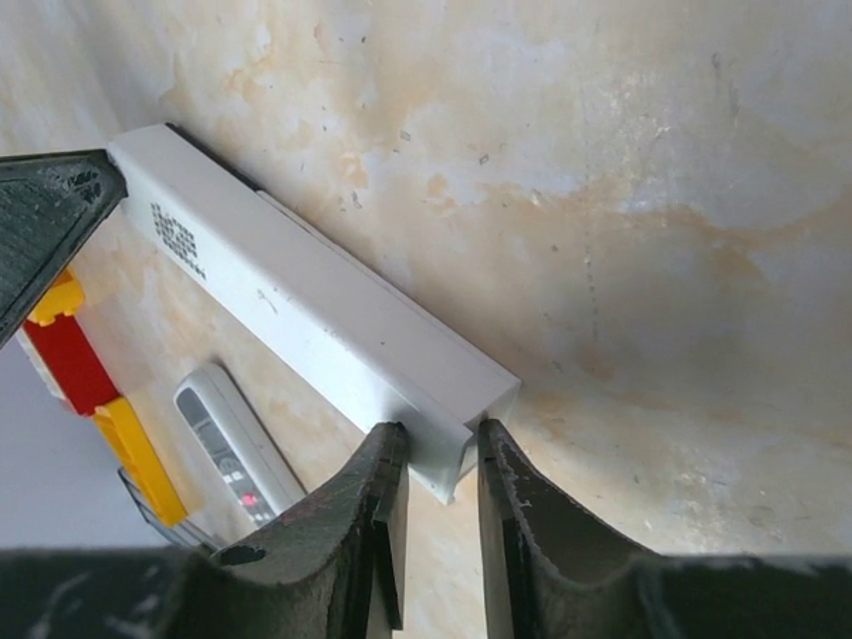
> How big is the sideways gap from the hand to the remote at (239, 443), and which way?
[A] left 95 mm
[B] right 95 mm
A
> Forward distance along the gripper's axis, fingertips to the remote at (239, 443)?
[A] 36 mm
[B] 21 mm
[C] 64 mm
C
